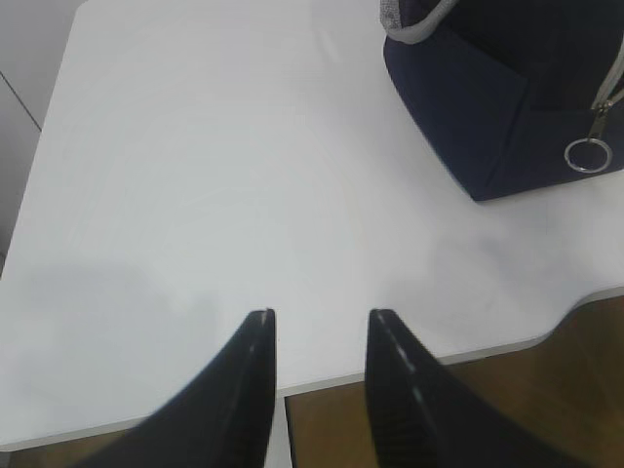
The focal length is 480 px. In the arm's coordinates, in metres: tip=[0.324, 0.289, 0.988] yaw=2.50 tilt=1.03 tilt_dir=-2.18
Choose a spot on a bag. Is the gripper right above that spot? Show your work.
Bag: pixel (510, 85)
Where the gripper would land: below the image
Gap right in the image ~ 0.120 m
Gap up in the image ~ 0.220 m
Image right, in the arm's axes = (cos(yaw), sin(yaw)) = (cos(2.50), sin(2.50)) = (-0.801, 0.598)
Image up, in the arm's axes = (-sin(yaw), cos(yaw)) = (-0.598, -0.801)
Move = gap right * image right + gap up * image up = 0.120 * (-0.801, 0.598) + 0.220 * (-0.598, -0.801) = (-0.228, -0.104) m
Goal = tip + move = (0.324, 0.289) + (-0.228, -0.104) = (0.096, 0.185) m
Length of the move = sqrt((-0.228)**2 + (-0.104)**2) = 0.251 m
Lined up (within 0.02 m)? 0.251 >= 0.02, so no
